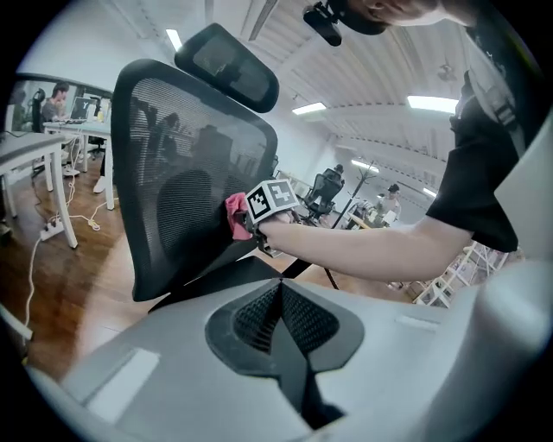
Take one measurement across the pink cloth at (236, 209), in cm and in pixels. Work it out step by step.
True size ≈ 13.0 cm
Opposite edges: (234, 194), (241, 239)
Size in the image = sqrt((241 - 234)^2 + (239 - 194)^2) = 46 px
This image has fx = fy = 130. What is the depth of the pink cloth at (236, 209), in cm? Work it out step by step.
Depth = focal length * true size / size in the image = 130 * 13.0 / 46 = 36.7 cm
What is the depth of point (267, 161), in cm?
43.7
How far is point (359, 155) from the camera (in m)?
3.97
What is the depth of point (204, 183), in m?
0.27
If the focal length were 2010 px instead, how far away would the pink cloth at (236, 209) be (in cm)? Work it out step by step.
Depth = focal length * true size / size in the image = 2010 * 13.0 / 46 = 568.0 cm
